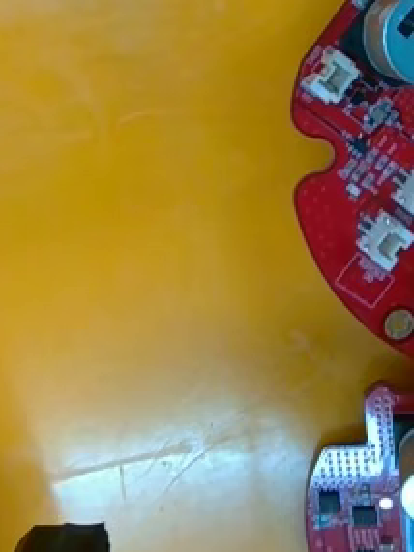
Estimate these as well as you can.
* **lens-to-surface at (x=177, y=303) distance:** 16.3 cm
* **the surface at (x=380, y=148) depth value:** 13.5 cm
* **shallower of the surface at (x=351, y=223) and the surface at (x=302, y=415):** the surface at (x=351, y=223)
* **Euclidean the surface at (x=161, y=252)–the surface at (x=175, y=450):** 4.9 cm
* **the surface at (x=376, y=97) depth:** 13.2 cm
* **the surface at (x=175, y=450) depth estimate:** 18.0 cm
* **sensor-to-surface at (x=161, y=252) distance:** 15.8 cm
